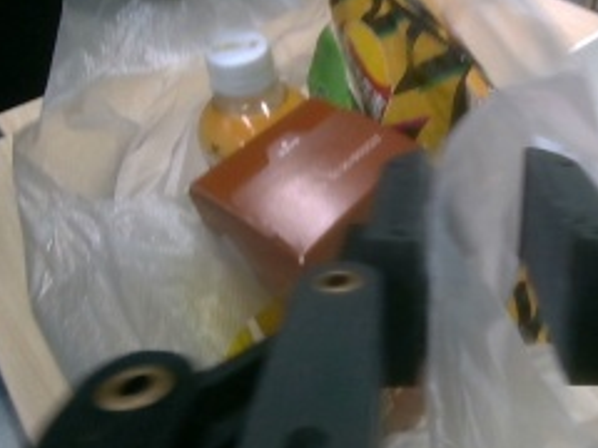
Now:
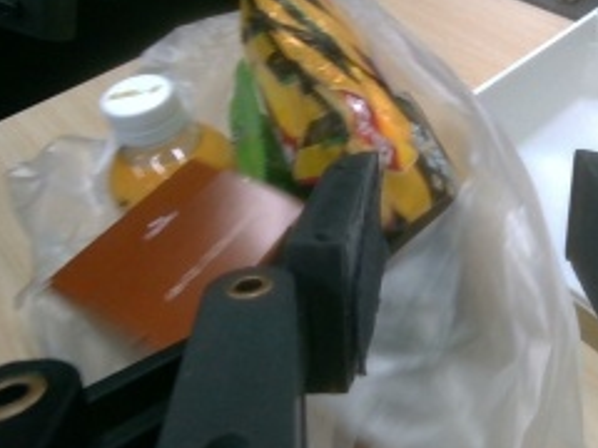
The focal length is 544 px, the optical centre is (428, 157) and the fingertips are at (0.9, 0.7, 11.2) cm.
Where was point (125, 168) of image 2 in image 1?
[218, 116]
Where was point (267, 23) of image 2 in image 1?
out of view
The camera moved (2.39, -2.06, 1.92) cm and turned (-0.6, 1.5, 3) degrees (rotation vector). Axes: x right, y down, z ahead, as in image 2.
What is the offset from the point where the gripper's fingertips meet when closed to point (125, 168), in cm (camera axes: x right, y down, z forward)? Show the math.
In image 1: (218, 116)
Lens distortion: small
Without the rotation = (218, 116) rotated by (0.6, -1.5, -3) degrees = (199, 121)
Shift in x = 199 - 125 = 74 px
Pixels from centre = 199 - 428 = -229 px
Depth = (focal length * move right - pixels from centre * move ahead) / shift = (544 * 2.39 - (-229) * 1.92) / 74 = (1300.16 - (-439.68)) / 74 = 1739.84 / 74 = 23.5 cm
Right of the camera = (x - centre x) * depth / focal length = (125 - 428) * 23.5 / 544 = -13.1 cm
Down from the camera = (y - centre y) * depth / focal length = (168 - 157) * 23.5 / 544 = 0.5 cm
From the fingertips = (right, down, depth) - fingertips = (-13.1, 0.5, 23.5) - (0.9, 0.7, 11.2) = (-14.0, -0.2, 12.3) cm
Between the fingers? no
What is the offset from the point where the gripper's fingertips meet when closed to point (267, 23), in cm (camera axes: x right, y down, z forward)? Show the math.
In image 1: out of view, so can't triangulate
Estimated depth ~ 21.7 cm
Right of the camera = (x - centre x) * depth / focal length = (267 - 428) * 21.7 / 544 = -6.4 cm
Down from the camera = (y - centre y) * depth / focal length = (23 - 157) * 21.7 / 544 = -5.3 cm
From the fingertips = (right, down, depth) - fingertips = (-6.4, -5.3, 21.7) - (0.9, 0.7, 11.2) = (-7.3, -6.0, 10.5) cm
Between the fingers? no
